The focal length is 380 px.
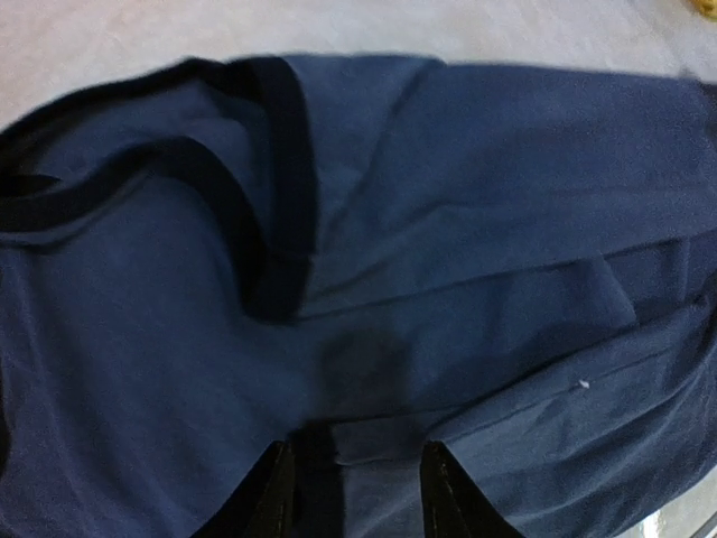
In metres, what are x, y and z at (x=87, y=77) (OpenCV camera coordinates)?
(-0.160, -0.110, 0.170)

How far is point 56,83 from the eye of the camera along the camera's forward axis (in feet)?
0.556

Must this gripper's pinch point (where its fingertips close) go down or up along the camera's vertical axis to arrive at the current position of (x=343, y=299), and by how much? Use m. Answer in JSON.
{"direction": "up", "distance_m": 0.038}

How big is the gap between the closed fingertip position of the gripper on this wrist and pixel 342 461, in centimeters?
5.9

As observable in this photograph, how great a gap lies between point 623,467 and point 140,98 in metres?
0.312

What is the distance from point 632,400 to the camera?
5.54 inches

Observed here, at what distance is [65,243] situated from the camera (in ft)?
0.501

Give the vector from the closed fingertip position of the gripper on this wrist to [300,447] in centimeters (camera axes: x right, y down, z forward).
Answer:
(-2.3, 2.4, 5.2)

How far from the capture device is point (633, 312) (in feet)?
0.495

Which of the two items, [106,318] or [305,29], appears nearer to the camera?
[106,318]

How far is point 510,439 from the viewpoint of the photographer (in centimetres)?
14.3

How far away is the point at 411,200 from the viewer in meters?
0.154

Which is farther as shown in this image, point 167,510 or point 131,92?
point 131,92

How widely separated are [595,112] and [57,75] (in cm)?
32.3

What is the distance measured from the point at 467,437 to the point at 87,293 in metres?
0.183

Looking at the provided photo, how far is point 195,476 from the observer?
0.460 feet

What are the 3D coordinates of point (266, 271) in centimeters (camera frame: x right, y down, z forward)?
(-3.6, 0.4, 14.9)

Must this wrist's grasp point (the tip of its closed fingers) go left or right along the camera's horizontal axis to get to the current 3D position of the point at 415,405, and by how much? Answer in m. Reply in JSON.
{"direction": "right", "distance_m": 0.024}

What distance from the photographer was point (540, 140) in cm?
16.1

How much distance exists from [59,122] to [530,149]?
0.833 feet

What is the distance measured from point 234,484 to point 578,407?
15.5cm

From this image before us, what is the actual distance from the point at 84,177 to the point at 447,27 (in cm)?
20.7

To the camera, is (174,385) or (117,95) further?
(117,95)

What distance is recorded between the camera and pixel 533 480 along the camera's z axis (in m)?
0.141

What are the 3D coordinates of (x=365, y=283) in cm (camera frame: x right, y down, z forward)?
(0.4, 0.8, 15.2)
